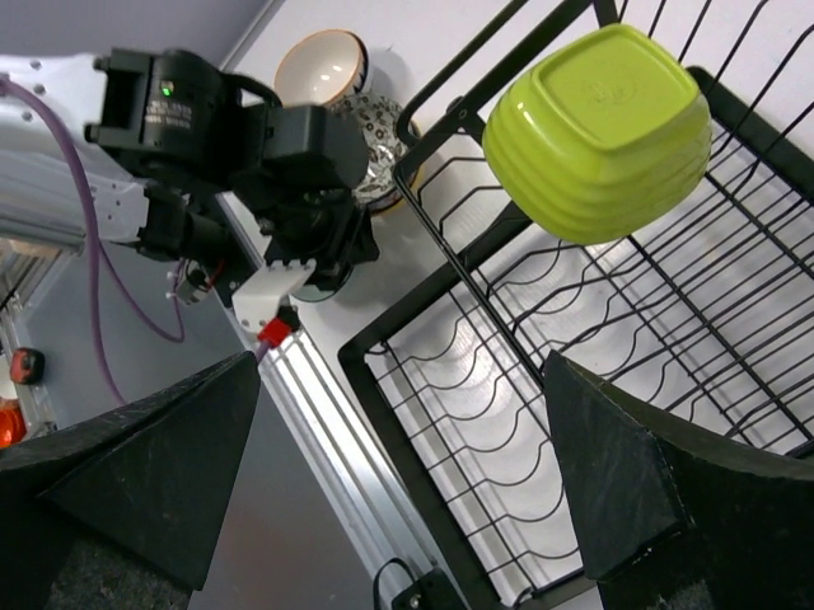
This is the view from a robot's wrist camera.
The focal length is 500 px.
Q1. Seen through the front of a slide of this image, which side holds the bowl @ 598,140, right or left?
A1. Right

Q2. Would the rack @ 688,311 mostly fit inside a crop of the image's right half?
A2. Yes

